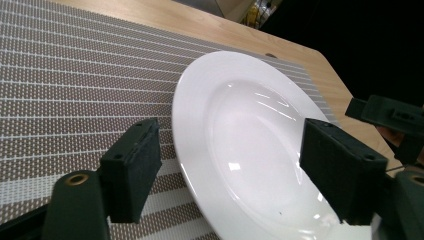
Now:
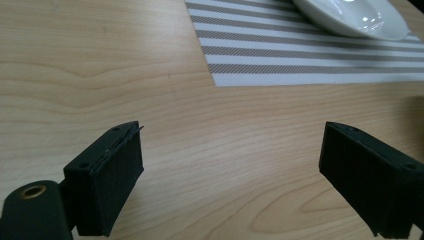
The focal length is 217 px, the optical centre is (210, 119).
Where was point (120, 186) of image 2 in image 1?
on the gripper
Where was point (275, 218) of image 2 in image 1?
out of view
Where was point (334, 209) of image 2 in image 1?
out of view
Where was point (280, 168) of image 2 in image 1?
out of view
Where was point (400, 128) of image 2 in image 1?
out of view
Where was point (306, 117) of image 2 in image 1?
out of view
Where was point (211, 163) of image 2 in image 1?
out of view
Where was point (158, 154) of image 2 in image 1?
out of view
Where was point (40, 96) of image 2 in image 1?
out of view
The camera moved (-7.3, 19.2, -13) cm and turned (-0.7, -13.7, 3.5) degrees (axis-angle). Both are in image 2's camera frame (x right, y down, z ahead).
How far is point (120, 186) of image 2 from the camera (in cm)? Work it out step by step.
Same point in image 1: it moves with the camera, so can't triangulate
Depth ≈ 7.5 cm
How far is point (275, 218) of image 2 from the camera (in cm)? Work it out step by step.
Same point in image 1: out of view, so can't triangulate
Depth ≈ 13.5 cm
